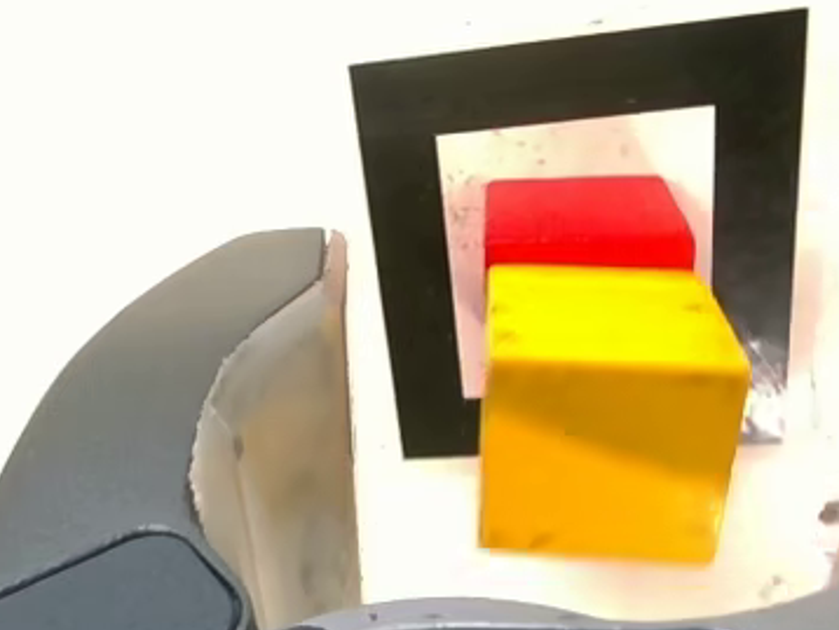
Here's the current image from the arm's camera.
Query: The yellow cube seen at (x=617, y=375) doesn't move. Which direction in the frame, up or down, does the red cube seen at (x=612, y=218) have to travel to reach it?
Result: Down.
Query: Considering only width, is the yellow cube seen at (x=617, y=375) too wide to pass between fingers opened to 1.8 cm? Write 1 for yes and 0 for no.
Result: 1
